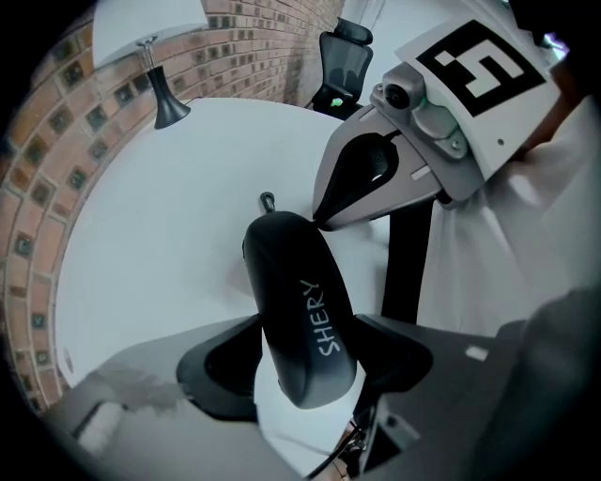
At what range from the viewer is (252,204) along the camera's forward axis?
0.157 m

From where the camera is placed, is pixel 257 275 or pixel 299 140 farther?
pixel 299 140

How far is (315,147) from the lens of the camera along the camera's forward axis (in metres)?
0.207

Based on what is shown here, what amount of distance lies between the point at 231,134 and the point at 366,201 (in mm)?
245

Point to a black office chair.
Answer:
(343, 56)

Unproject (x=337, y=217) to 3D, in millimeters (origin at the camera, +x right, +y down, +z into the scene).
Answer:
(29, -24, 117)

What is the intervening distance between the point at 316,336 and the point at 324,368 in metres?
0.026

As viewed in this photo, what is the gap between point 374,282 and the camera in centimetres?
16.6

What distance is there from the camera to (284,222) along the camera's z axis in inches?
4.49

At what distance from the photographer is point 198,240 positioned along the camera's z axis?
0.133 meters

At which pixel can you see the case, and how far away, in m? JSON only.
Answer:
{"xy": [290, 282], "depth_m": 0.098}

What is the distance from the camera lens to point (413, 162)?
2.89 inches

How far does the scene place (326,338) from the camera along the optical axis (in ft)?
0.293

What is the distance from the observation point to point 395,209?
0.091 m

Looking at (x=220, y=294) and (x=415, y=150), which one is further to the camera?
(x=220, y=294)

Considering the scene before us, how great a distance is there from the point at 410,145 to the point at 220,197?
0.192 metres

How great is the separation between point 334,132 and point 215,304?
0.646ft

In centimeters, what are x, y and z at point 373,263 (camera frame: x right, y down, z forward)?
(9.0, 2.4, 17.1)

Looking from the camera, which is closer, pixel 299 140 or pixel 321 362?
pixel 321 362
